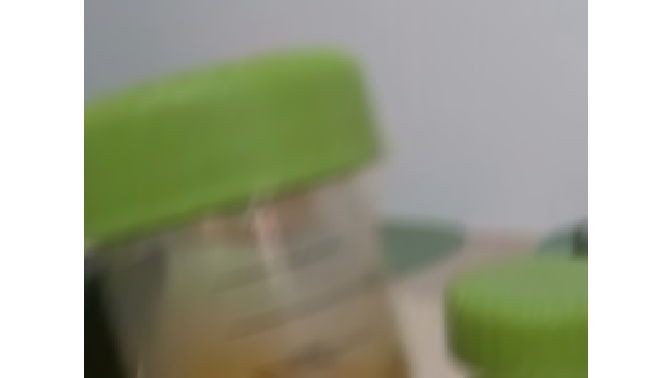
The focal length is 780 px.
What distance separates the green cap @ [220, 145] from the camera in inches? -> 3.0 inches
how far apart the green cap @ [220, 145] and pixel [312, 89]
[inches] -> 0.5 inches
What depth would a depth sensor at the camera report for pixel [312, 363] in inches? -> 3.2 inches
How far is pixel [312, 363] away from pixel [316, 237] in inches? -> 0.5 inches
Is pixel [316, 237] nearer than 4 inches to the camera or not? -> yes
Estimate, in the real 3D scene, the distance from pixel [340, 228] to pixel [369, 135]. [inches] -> 0.4 inches
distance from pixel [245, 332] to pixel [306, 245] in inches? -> 0.4 inches
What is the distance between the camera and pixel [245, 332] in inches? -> 3.1 inches
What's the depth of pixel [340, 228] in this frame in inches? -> 3.2 inches
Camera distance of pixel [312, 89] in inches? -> 3.2 inches
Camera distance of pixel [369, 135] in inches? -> 3.4 inches
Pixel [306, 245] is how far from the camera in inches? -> 3.1 inches
